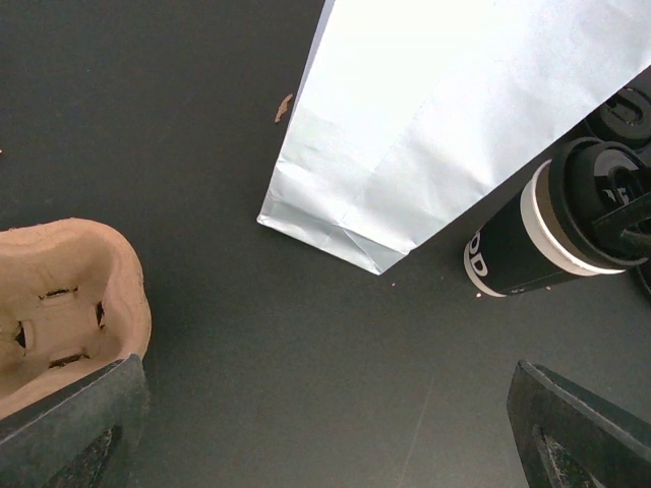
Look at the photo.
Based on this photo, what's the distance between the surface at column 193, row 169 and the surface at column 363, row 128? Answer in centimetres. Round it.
Approx. 18 centimetres

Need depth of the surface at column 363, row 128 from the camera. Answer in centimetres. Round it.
Approx. 20 centimetres

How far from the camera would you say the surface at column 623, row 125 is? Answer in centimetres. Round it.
Approx. 43 centimetres

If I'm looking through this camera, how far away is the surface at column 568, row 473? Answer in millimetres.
Approx. 79 millimetres

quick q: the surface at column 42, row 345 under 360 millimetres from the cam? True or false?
True

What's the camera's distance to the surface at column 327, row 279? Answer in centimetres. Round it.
Approx. 32 centimetres

